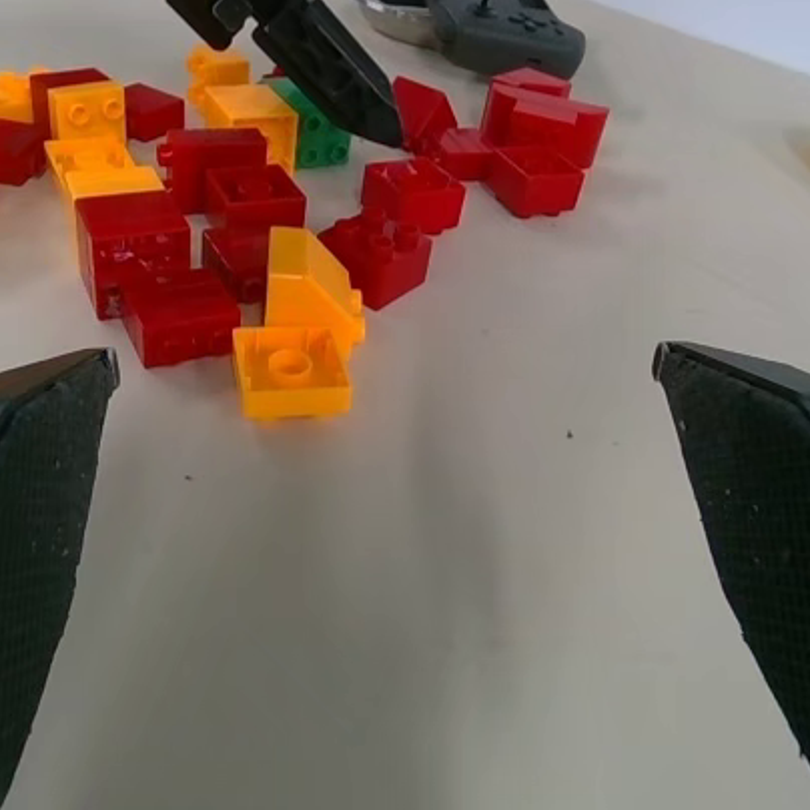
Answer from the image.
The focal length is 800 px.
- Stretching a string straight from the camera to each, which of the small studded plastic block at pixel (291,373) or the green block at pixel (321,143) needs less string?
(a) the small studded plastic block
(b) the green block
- a
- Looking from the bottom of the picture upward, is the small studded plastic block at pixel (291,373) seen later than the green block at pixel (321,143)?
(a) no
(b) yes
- a
